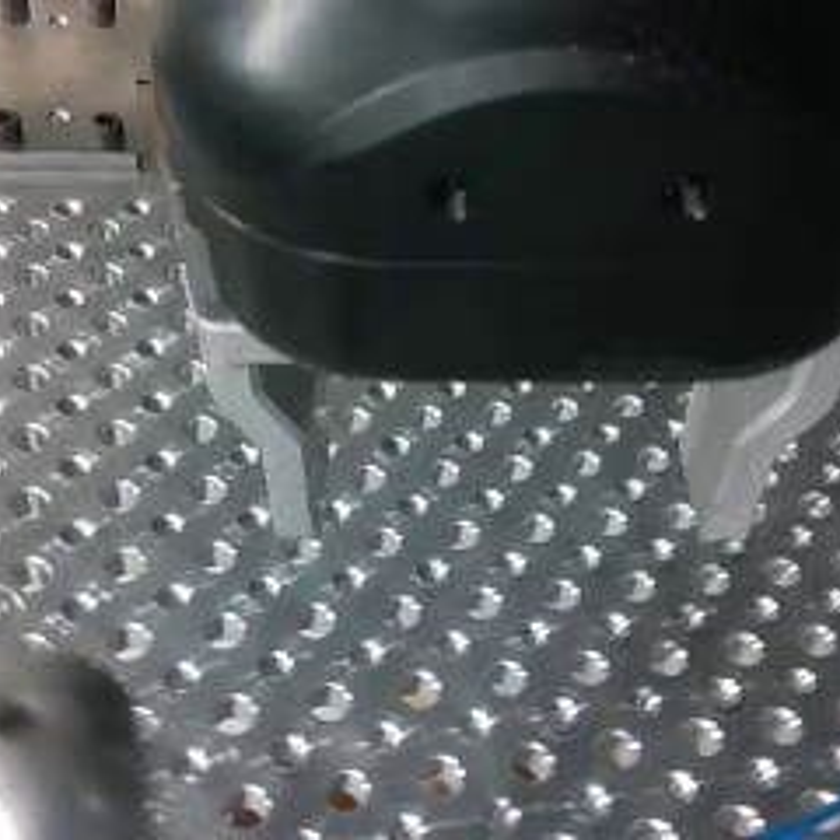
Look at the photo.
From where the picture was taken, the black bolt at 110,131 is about 0.334 m away.
